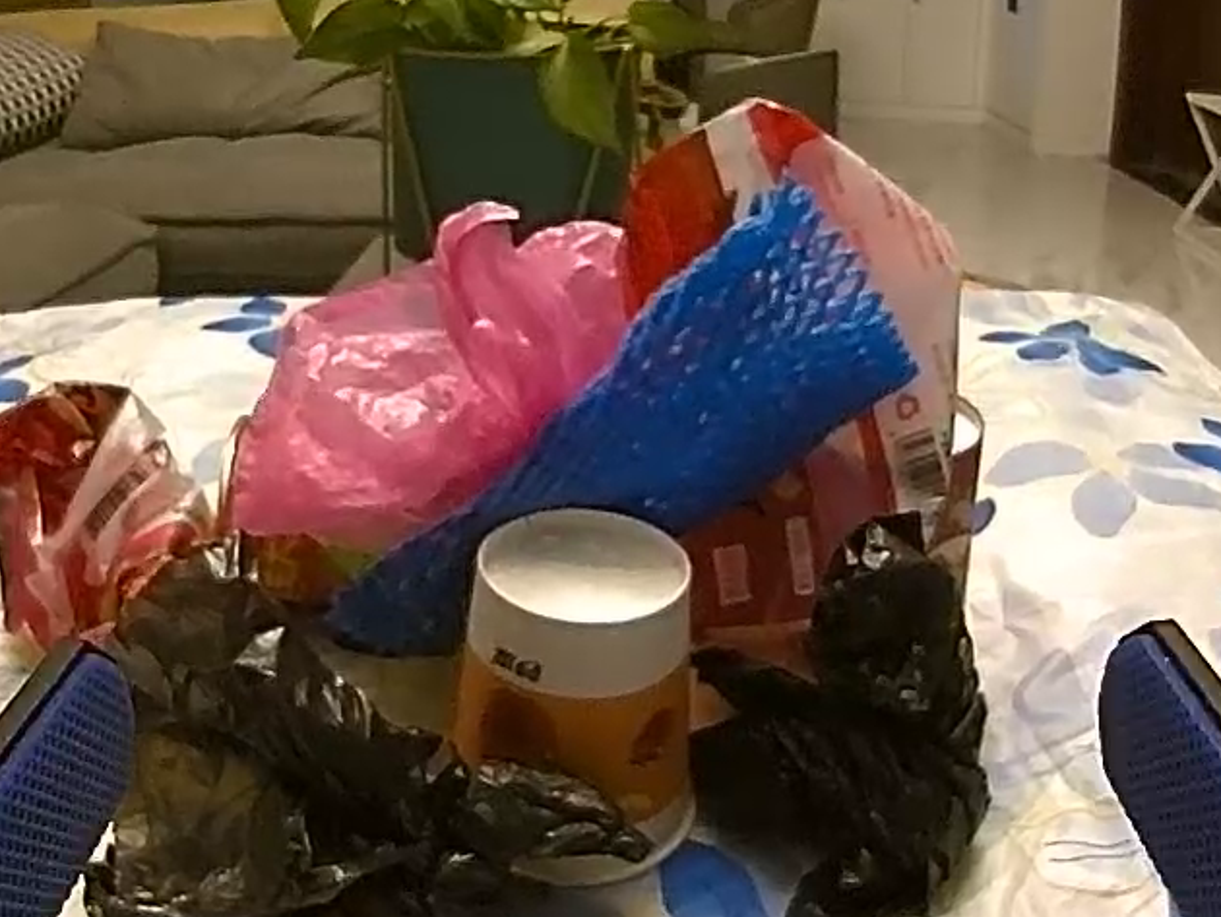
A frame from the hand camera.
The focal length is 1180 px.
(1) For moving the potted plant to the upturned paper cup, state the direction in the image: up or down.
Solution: down
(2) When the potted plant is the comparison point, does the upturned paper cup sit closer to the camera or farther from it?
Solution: closer
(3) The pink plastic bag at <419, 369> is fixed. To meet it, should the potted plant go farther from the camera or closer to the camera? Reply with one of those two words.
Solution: closer
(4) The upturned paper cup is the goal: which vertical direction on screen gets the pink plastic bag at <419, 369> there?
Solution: down
